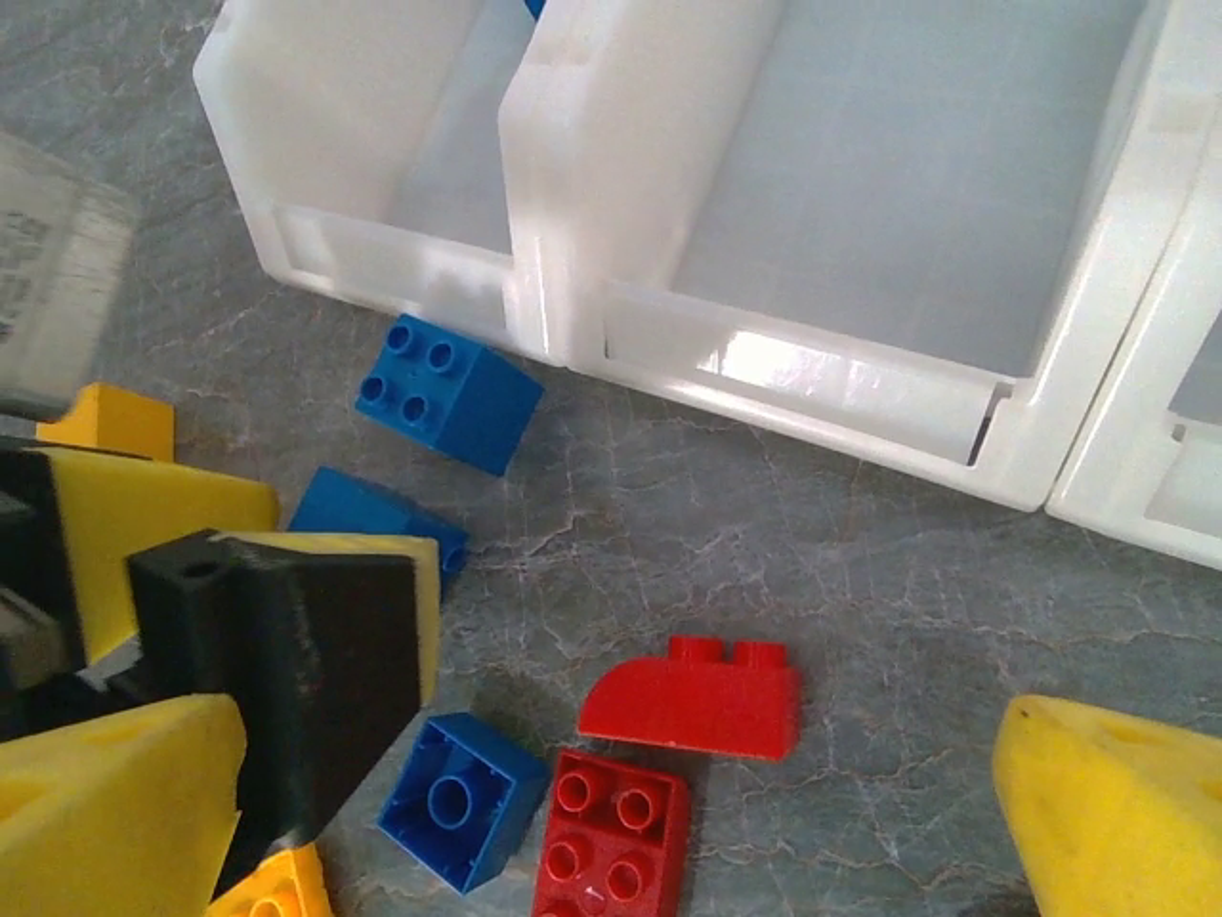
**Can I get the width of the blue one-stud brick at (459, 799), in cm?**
Best guess: 3.7 cm.

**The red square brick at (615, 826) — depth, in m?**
It's about 0.180 m away.

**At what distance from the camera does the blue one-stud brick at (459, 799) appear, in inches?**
The blue one-stud brick at (459, 799) sits about 7.8 in away.

